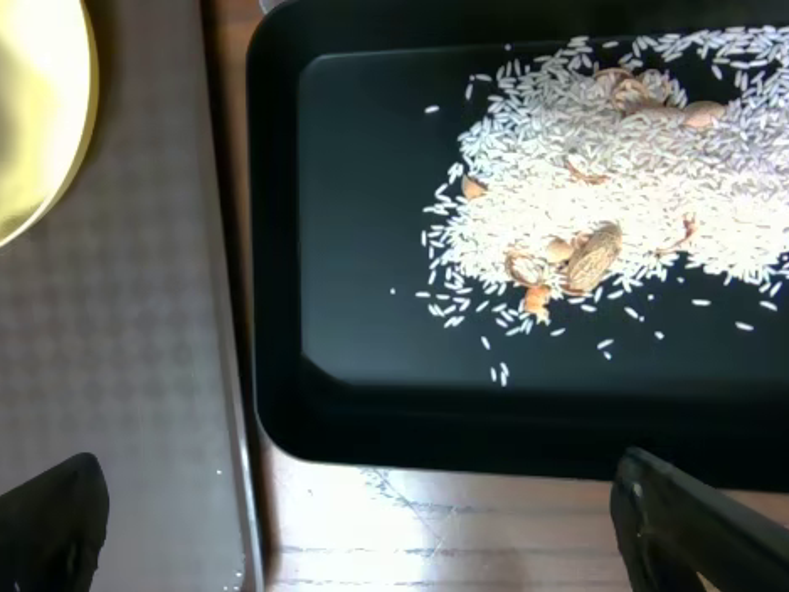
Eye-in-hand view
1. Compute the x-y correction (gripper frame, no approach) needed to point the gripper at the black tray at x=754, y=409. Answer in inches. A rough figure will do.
right: 7; down: 3
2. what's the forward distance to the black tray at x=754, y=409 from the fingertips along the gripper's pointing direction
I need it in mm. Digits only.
122
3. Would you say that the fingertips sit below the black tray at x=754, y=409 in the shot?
yes
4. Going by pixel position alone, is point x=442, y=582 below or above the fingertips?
below
